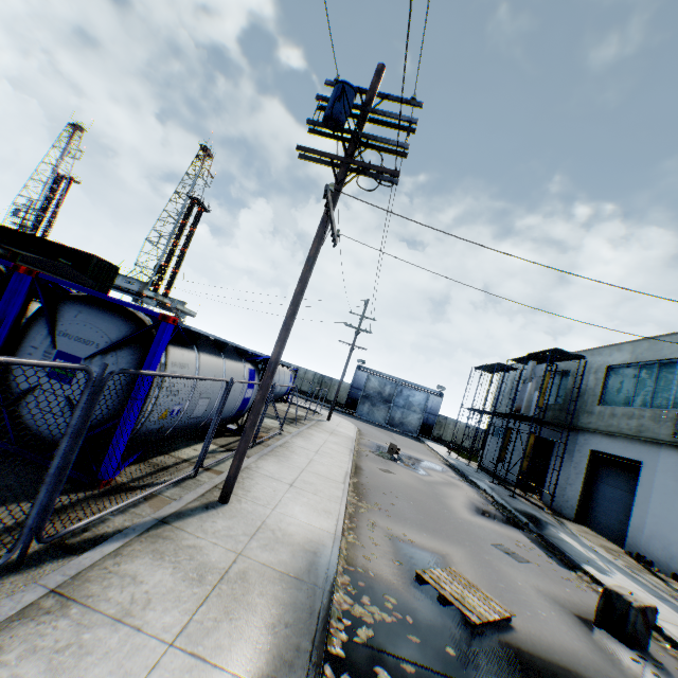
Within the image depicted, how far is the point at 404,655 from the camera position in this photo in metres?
4.42

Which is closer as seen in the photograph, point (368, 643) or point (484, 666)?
point (368, 643)

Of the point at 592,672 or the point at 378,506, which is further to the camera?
the point at 378,506

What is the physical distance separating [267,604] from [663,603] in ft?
39.7

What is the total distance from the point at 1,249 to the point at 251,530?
11.7 m

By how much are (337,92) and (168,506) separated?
27.9 ft

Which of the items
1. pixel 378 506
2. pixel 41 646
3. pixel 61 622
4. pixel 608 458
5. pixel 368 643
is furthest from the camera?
pixel 608 458

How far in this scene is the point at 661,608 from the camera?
29.7 ft

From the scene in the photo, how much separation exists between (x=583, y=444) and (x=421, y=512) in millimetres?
13978

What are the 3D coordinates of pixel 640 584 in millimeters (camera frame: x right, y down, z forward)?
(9460, 7698, 10641)

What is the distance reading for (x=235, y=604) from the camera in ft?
13.2

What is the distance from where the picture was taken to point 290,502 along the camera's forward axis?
7.62 m

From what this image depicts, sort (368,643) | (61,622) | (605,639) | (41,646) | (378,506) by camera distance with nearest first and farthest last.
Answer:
(41,646) < (61,622) < (368,643) < (605,639) < (378,506)

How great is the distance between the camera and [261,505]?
6930 mm

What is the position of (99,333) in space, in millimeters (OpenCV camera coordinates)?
(-4263, -104, 6023)

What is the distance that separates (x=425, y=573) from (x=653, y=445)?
14.8m

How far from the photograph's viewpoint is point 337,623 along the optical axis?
4.55m

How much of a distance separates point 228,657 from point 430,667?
2734mm

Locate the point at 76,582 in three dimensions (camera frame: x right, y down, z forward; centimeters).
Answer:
(-276, 256, 357)

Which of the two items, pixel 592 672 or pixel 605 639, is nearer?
pixel 592 672

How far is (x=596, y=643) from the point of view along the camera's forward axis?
21.1ft

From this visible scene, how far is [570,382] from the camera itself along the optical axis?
2212 centimetres

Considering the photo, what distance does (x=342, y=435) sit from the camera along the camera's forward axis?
20500mm
